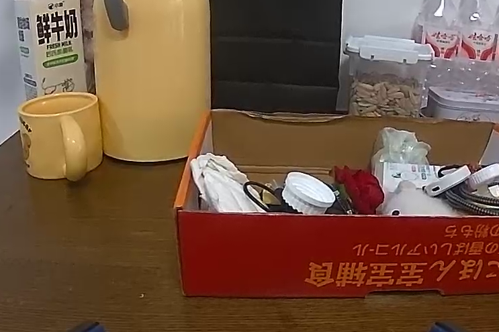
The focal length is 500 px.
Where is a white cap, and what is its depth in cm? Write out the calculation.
Position in the image: (309, 193)
Opposite edges: (283, 183), (332, 207)
Size in the image = sqrt((332 - 283)**2 + (207 - 183)**2) = 55 px
True size ~ 4.2 cm
Depth = focal length * true size / size in the image = 500 * 4.2 / 55 = 38.2 cm
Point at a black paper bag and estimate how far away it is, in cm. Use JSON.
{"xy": [272, 2], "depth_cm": 63.3}
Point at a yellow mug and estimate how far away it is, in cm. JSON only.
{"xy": [60, 143], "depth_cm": 50.4}
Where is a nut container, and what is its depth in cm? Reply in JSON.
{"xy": [386, 76], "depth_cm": 65.0}
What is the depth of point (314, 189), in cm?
39.0
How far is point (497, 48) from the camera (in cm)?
70.4
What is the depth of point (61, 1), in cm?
57.8
